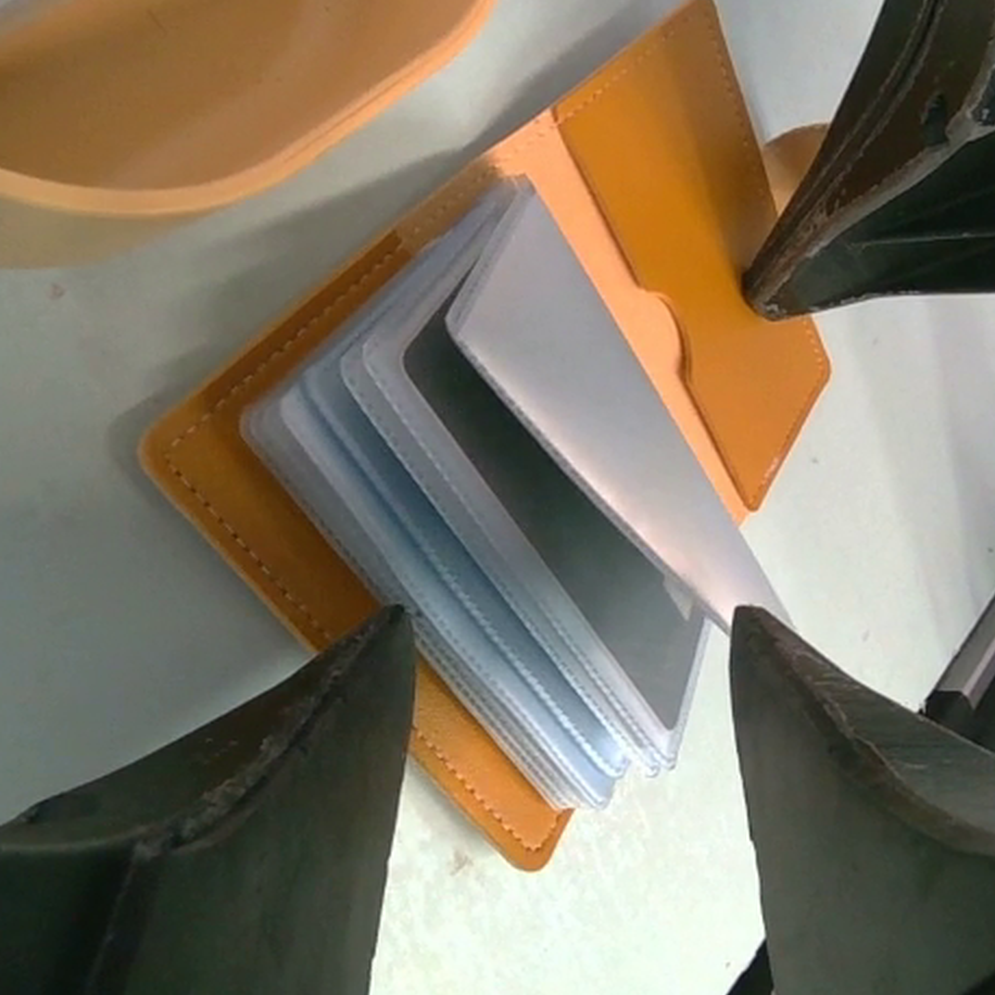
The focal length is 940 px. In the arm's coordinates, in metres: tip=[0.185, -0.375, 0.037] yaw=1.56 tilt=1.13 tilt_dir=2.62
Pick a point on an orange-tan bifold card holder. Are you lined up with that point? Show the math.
Orange-tan bifold card holder: at (631, 164)
Where the gripper would land if lowered vertically: (560, 626)
Offset right in the picture ≈ 0.038 m
Offset up in the picture ≈ 0.092 m
Picture right, in the arm's axes = (cos(yaw), sin(yaw)) = (cos(1.56), sin(1.56)) = (0.011, 1.000)
Picture up, in the arm's axes = (-sin(yaw), cos(yaw)) = (-1.000, 0.011)
Move = offset right · picture right + offset up · picture up = 0.038 · (0.011, 1.000) + 0.092 · (-1.000, 0.011) = (-0.092, 0.039) m
New position = tip + move = (0.185, -0.375) + (-0.092, 0.039) = (0.093, -0.336) m
Distance to move = √((-0.092)² + 0.039²) = 0.100 m
Lined up (within 0.02 m)? 0.100 ≥ 0.02, so no
